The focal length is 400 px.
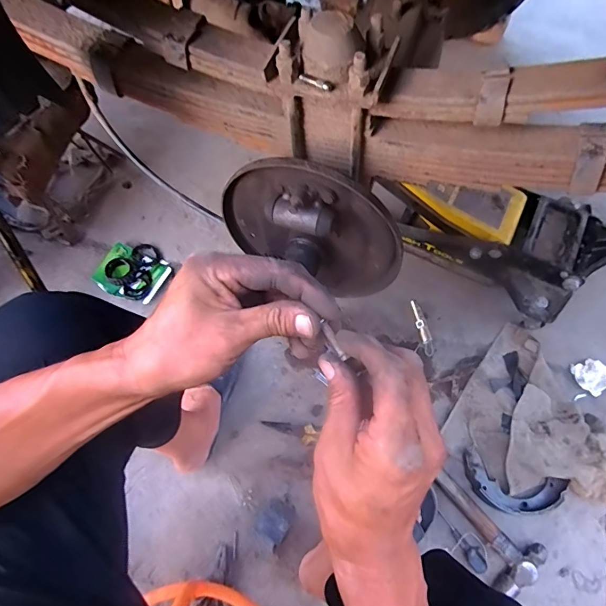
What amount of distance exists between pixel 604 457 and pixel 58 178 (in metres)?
1.382

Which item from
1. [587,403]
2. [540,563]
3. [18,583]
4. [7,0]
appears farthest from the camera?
[587,403]

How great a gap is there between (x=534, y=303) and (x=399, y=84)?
1.922ft

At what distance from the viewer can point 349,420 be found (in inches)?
9.46

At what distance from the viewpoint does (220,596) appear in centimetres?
63.6

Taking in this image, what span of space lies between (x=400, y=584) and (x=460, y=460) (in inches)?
24.15

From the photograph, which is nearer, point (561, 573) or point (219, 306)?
point (219, 306)

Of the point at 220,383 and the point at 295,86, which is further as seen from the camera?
the point at 220,383

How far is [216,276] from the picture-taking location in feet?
0.833

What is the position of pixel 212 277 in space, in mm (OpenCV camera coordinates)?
(-54, -14, 255)

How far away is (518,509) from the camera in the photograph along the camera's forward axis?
0.696 meters

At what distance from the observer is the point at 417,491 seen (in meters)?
0.213

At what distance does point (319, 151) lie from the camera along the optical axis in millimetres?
493

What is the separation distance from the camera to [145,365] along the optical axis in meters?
0.260

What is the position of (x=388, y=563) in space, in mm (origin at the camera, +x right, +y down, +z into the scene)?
(52, 155, 223)

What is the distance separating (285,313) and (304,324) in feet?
0.046

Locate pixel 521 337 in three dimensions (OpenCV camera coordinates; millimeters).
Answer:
(495, 79, 853)

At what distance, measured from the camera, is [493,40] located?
1.192 m

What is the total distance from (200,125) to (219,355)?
37.7 centimetres

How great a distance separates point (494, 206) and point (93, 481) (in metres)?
0.841

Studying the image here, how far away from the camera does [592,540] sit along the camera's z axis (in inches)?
27.24

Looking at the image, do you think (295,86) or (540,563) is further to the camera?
(540,563)

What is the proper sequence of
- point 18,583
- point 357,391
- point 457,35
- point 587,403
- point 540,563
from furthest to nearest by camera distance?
point 457,35, point 587,403, point 540,563, point 18,583, point 357,391
